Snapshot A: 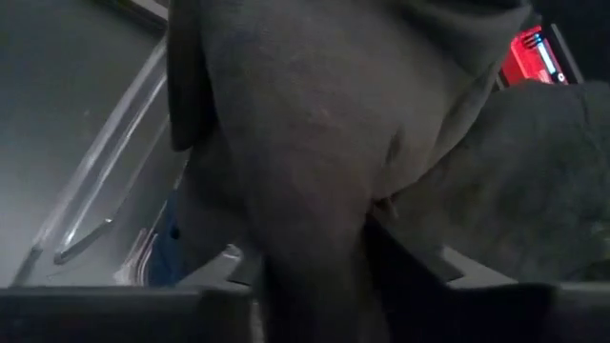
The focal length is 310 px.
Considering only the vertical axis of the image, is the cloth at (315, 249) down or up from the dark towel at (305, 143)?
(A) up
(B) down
B
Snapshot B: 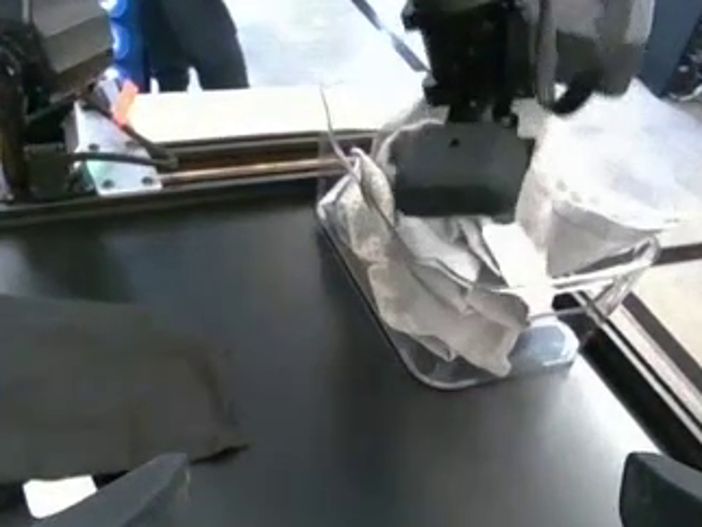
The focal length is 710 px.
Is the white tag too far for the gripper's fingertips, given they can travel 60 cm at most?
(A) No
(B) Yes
A
